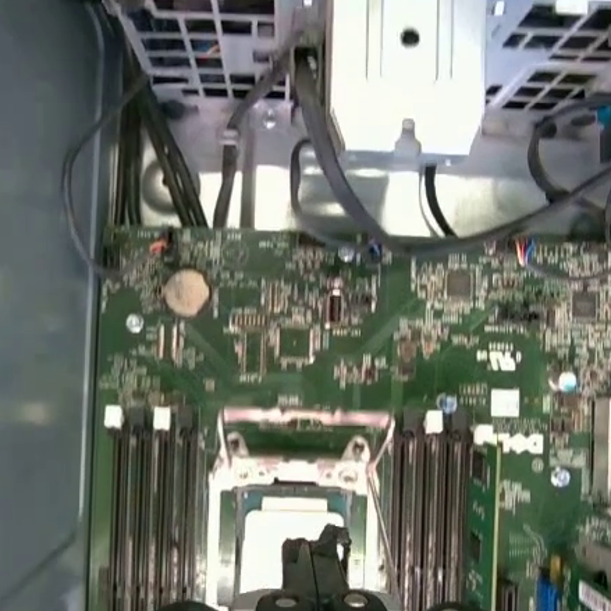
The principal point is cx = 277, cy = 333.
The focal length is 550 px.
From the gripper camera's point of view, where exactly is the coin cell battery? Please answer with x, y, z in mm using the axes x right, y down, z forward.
(-41, -19, 246)
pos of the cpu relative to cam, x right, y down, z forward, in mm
(0, 83, 240)
